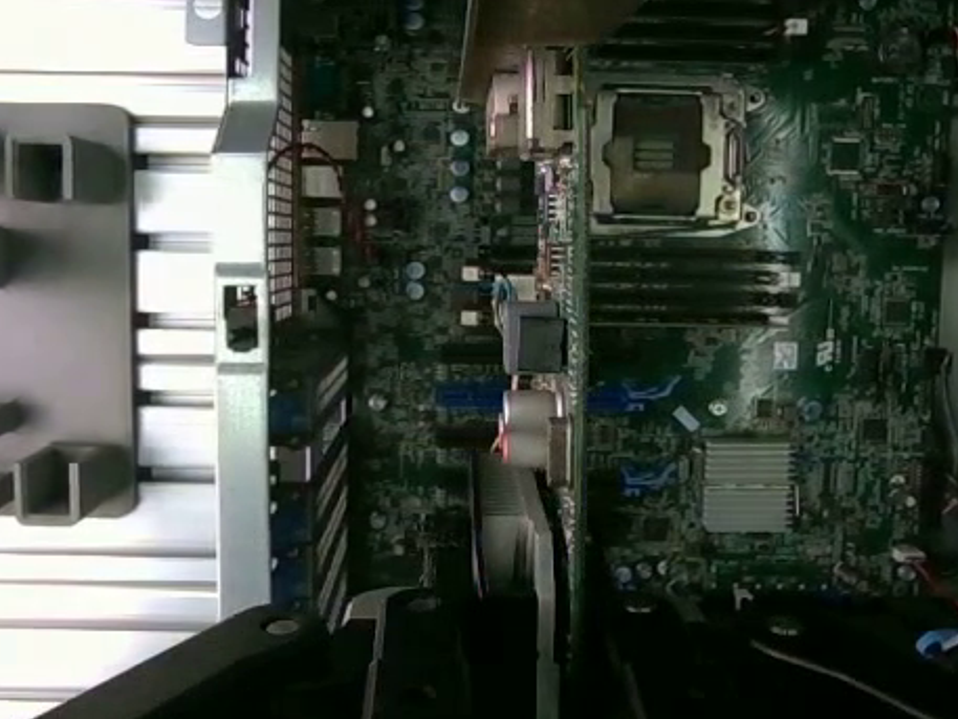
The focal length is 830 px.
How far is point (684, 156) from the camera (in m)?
0.387
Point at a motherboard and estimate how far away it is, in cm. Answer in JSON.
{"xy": [751, 374], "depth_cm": 39.8}
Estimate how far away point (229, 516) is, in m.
0.251
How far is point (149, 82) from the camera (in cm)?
40.3
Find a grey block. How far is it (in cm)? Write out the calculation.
Pixel: (72, 483)
Edges: (13, 484), (135, 484)
Apparent size = 135 - 13 = 122 px
Physical size: about 5.7 cm
Distance from the camera = focal length * physical size / apparent size = 830 * 5.7 / 122 = 38.8 cm
